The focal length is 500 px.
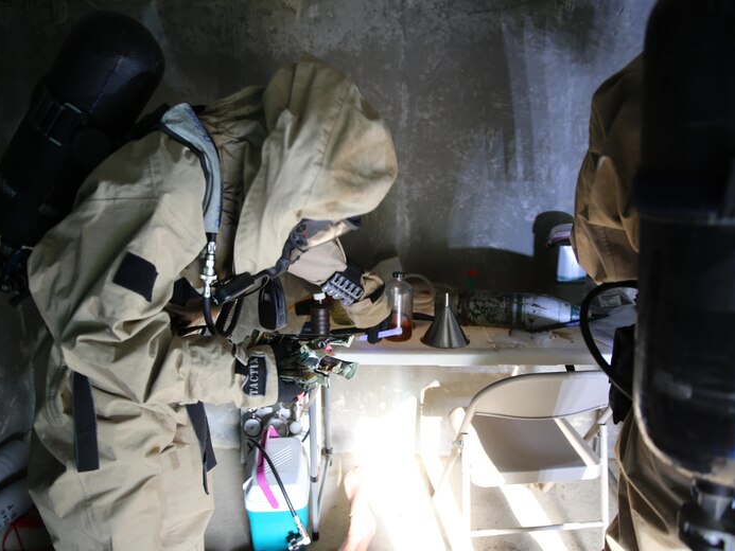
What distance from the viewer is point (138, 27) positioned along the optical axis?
1.09 metres

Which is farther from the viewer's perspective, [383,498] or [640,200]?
[383,498]

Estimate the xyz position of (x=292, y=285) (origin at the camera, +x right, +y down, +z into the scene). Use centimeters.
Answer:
(-26, 3, 170)

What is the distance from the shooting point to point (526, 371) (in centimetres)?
217

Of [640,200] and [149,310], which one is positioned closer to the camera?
[640,200]

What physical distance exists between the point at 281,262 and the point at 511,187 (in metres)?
1.16

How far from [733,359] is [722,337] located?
0.08 ft

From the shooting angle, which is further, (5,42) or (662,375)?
(5,42)

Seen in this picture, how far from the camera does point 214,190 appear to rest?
105 cm

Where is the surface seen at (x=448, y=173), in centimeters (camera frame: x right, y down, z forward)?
(31, -40, 198)

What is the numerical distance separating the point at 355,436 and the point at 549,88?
1.67 m

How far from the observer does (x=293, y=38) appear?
1.85m

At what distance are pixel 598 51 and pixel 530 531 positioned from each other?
1.69 metres

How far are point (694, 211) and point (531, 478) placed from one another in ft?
4.05

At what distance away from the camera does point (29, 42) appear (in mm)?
1847

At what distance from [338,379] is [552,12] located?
166 cm

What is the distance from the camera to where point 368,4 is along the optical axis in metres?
1.82

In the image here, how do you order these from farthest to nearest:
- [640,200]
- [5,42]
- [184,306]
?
[5,42] > [184,306] > [640,200]

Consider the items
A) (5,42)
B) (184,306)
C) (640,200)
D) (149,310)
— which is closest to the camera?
(640,200)

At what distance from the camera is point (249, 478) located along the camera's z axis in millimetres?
1807

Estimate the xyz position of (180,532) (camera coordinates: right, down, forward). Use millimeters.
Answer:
(-531, 730, 1421)

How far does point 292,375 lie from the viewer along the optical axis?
1340mm

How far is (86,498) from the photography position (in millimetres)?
1170
